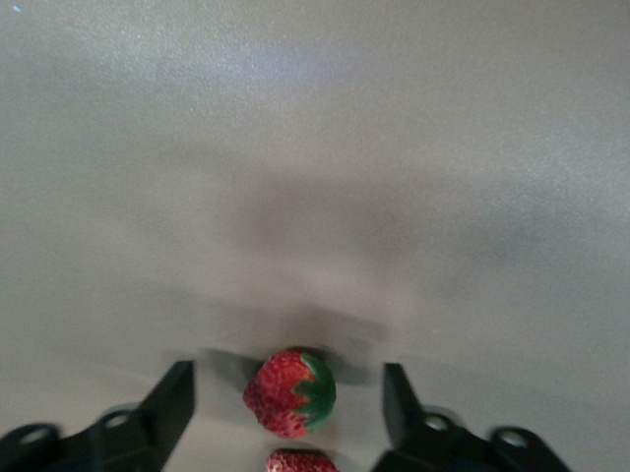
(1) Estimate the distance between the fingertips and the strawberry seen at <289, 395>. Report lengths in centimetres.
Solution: 2.6
